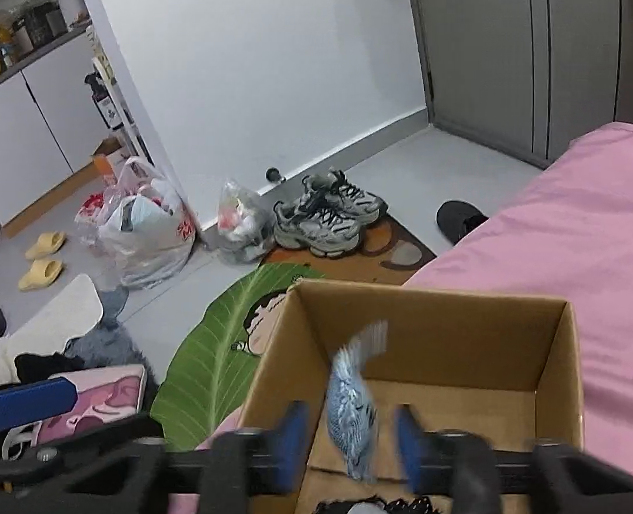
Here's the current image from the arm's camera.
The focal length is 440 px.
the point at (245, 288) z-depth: 44.8 in.
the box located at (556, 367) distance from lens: 8.0 in.
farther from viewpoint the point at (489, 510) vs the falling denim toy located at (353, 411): The falling denim toy located at (353, 411).
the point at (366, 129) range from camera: 57.7 in.
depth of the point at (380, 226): 47.0 in.
